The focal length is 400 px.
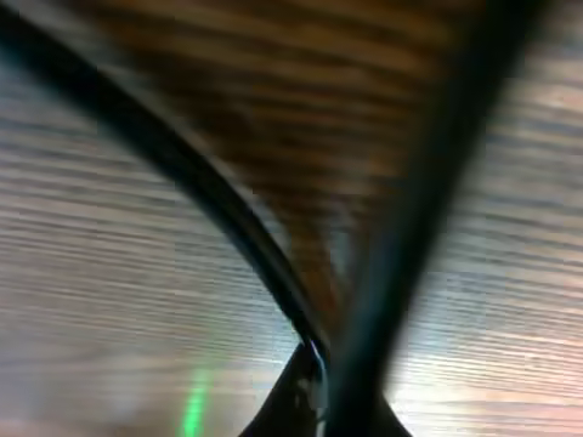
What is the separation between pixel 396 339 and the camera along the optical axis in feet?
0.275

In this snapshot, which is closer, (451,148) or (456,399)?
(451,148)

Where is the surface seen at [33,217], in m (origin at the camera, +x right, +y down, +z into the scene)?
(-0.039, 0.000, 0.064)

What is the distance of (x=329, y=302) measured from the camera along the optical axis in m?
0.075

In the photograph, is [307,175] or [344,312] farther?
[344,312]

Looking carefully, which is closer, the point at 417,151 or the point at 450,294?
the point at 417,151

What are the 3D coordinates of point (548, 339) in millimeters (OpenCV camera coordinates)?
(53, 25, 75)

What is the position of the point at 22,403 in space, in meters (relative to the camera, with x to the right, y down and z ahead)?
(-0.113, 0.078, 0.178)

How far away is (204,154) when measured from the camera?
0.049m

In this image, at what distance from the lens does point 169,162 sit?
5.1 centimetres

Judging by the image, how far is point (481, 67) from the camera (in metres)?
0.035

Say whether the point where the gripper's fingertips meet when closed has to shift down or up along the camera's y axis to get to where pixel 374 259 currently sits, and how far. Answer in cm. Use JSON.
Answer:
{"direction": "up", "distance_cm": 2.8}

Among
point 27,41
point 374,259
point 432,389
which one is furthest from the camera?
point 432,389

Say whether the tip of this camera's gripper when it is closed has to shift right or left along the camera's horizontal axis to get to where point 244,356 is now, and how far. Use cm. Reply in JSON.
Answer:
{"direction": "left", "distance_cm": 2.0}

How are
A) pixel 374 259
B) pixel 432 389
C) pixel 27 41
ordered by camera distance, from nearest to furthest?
pixel 27 41 → pixel 374 259 → pixel 432 389

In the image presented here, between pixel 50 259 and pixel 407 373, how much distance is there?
0.084 m

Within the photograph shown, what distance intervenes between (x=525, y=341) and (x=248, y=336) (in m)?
0.060

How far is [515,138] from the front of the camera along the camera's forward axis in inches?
1.57

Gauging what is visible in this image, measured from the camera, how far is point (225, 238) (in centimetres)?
6.3

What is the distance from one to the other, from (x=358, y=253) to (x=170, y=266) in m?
0.033

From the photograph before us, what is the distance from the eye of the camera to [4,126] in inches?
1.96

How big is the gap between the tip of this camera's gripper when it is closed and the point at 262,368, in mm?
22

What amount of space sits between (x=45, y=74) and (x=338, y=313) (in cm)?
6.0

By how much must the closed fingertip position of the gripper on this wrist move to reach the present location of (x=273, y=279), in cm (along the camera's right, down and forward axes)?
(-1.2, -2.3, -2.4)

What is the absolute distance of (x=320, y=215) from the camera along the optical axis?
0.055 meters

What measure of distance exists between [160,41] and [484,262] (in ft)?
0.170

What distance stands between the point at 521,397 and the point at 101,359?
0.396ft
